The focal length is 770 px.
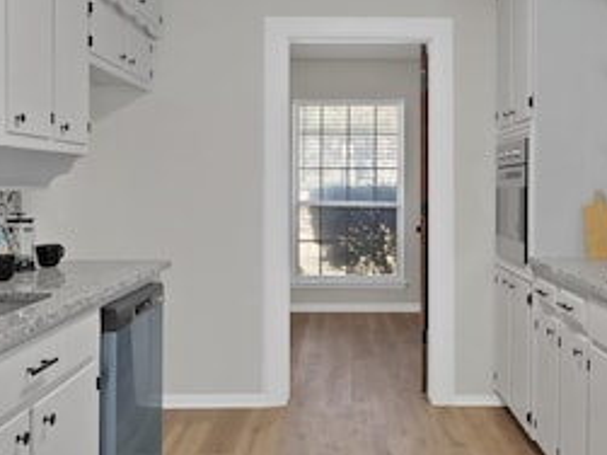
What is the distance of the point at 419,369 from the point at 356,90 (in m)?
3.27

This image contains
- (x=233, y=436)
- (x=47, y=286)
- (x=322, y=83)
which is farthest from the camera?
(x=322, y=83)

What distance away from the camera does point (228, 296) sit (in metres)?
4.58

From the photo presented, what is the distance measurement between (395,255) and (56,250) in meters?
5.01

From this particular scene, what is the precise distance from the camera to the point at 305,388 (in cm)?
497

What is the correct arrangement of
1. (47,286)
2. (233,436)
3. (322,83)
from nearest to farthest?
(47,286)
(233,436)
(322,83)

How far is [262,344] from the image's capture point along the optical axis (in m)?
4.57

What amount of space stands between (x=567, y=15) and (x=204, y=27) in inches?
80.9

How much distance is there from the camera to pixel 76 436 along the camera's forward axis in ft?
7.86

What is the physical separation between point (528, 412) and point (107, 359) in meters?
2.08

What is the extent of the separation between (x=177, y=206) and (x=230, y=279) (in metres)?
0.53

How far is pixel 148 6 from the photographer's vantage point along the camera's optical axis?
13.8 ft

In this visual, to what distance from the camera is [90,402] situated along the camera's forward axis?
8.31 ft

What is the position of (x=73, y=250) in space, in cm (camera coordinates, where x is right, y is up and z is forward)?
(-133, -13, 460)

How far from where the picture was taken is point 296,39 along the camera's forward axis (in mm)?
4546

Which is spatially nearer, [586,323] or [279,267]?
[586,323]

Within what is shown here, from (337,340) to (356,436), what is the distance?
98.4 inches

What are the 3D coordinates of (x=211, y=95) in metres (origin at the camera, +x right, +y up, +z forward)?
(-0.53, 0.77, 4.52)

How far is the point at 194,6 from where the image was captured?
452cm

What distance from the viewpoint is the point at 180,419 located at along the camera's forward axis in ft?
14.3

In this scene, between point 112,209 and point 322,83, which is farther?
point 322,83

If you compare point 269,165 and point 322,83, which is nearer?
point 269,165

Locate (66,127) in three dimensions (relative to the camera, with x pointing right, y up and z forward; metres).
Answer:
(-0.93, 0.40, 3.08)
